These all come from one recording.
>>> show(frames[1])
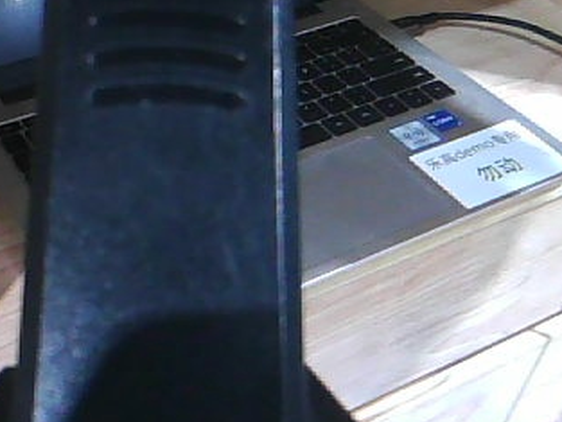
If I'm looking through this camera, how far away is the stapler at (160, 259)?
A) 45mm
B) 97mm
B)
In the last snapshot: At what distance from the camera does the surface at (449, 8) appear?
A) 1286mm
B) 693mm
B)
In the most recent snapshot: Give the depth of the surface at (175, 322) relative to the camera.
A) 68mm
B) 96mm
B)
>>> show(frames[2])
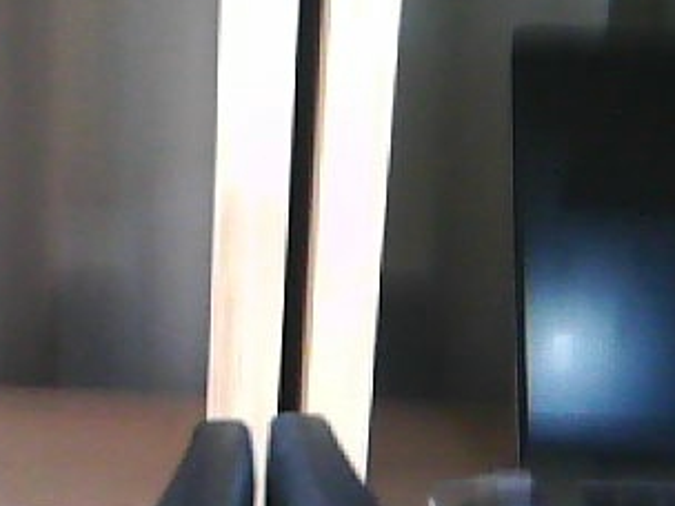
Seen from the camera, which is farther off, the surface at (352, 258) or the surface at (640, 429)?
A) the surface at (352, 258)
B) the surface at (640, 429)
B)
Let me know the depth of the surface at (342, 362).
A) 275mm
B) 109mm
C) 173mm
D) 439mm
A)
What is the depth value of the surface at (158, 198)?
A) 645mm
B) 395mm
A)
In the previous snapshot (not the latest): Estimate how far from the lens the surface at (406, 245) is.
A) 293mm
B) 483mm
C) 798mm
B)
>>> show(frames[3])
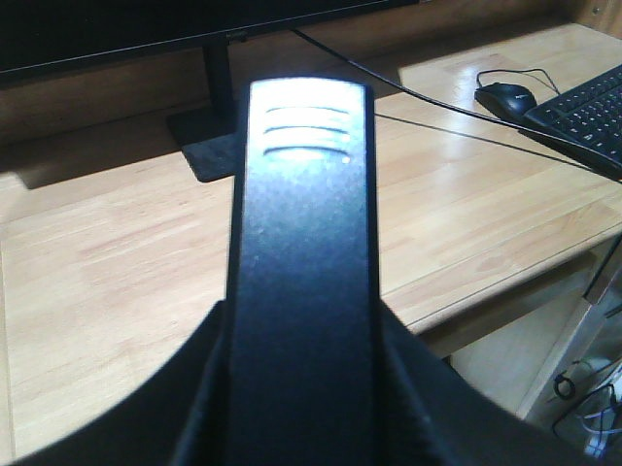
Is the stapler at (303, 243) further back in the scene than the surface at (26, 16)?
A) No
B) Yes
A)
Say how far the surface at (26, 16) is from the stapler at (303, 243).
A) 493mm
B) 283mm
A)
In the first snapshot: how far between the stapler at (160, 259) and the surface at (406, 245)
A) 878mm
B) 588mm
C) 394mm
C)
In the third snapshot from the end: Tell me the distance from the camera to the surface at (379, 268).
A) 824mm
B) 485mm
B)
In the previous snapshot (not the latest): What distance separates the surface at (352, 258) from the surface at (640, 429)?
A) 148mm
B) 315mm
B)
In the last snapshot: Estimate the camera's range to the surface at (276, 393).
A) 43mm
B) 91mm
B)
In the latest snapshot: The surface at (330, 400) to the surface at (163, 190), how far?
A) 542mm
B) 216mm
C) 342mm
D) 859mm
A)
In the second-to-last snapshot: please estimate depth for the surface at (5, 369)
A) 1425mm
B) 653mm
B)
